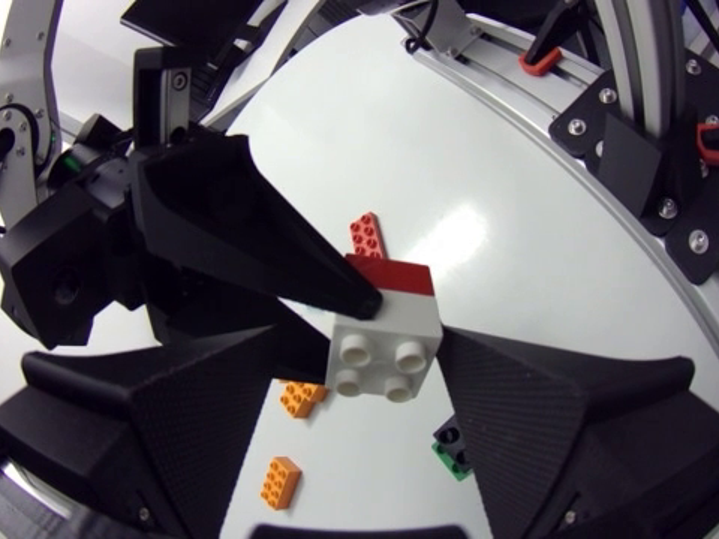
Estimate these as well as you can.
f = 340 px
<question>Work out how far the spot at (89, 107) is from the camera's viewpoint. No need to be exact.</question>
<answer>112 centimetres.</answer>
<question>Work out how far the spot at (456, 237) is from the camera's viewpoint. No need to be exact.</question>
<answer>29 centimetres.</answer>
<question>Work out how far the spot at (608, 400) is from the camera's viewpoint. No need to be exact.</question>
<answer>5 centimetres.</answer>
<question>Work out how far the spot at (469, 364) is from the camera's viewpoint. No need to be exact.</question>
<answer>9 centimetres.</answer>
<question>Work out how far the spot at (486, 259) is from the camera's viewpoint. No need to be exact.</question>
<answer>27 centimetres.</answer>
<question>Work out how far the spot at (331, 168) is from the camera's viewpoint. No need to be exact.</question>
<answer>45 centimetres.</answer>
